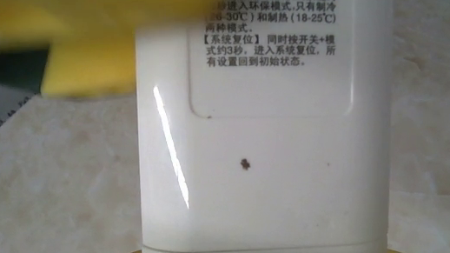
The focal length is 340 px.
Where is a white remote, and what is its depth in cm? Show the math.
Pixel: (265, 170)
Edge pixels: (138, 134), (389, 134)
Span in the image = 389 - 138 = 251 px
Physical span ≈ 5.2 cm
Depth = focal length * physical span / span in the image = 340 * 5.2 / 251 = 7.0 cm
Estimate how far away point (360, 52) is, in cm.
6.8
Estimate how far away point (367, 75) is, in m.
0.069
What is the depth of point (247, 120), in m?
0.067
